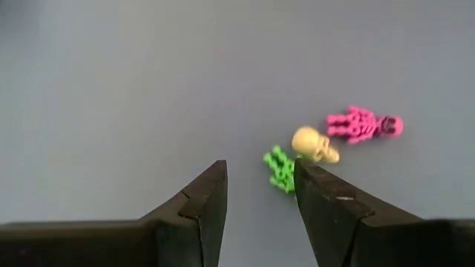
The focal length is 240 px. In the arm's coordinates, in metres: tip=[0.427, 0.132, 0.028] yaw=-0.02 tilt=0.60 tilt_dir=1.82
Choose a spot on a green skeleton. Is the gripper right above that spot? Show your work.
Green skeleton: at (280, 170)
Where the gripper would land: (262, 177)
Error right in the image ≈ 0.010 m
Error up in the image ≈ 0.003 m
Image right, in the arm's axes = (cos(yaw), sin(yaw)) = (cos(-0.02), sin(-0.02)) = (1.000, -0.020)
Image up, in the arm's axes = (-sin(yaw), cos(yaw)) = (0.020, 1.000)
Move = error right × image right + error up × image up = 0.010 × (1.000, -0.020) + 0.003 × (0.020, 1.000) = (0.010, 0.003) m
New position = tip + move = (0.427, 0.132) + (0.010, 0.003) = (0.437, 0.135) m
Distance to move = √(0.010² + 0.003²) = 0.010 m
Lined up (within 0.02 m)? 0.010 < 0.02, so yes
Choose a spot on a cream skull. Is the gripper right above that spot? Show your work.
Cream skull: at (314, 144)
Where the gripper would land: (262, 177)
Error right in the image ≈ 0.028 m
Error up in the image ≈ 0.016 m
Image right, in the arm's axes = (cos(yaw), sin(yaw)) = (cos(-0.02), sin(-0.02)) = (1.000, -0.020)
Image up, in the arm's axes = (-sin(yaw), cos(yaw)) = (0.020, 1.000)
Move = error right × image right + error up × image up = 0.028 × (1.000, -0.020) + 0.016 × (0.020, 1.000) = (0.028, 0.015) m
New position = tip + move = (0.427, 0.132) + (0.028, 0.015) = (0.455, 0.147) m
Distance to move = √(0.028² + 0.015²) = 0.032 m
Lined up (within 0.02 m)? 0.032 ≥ 0.02, so no
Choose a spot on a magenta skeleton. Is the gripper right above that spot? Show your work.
Magenta skeleton: at (363, 124)
Where the gripper would land: (262, 177)
Error right in the image ≈ 0.053 m
Error up in the image ≈ 0.026 m
Image right, in the arm's axes = (cos(yaw), sin(yaw)) = (cos(-0.02), sin(-0.02)) = (1.000, -0.020)
Image up, in the arm's axes = (-sin(yaw), cos(yaw)) = (0.020, 1.000)
Move = error right × image right + error up × image up = 0.053 × (1.000, -0.020) + 0.026 × (0.020, 1.000) = (0.054, 0.025) m
New position = tip + move = (0.427, 0.132) + (0.054, 0.025) = (0.481, 0.157) m
Distance to move = √(0.054² + 0.025²) = 0.060 m
Lined up (within 0.02 m)? 0.060 ≥ 0.02, so no
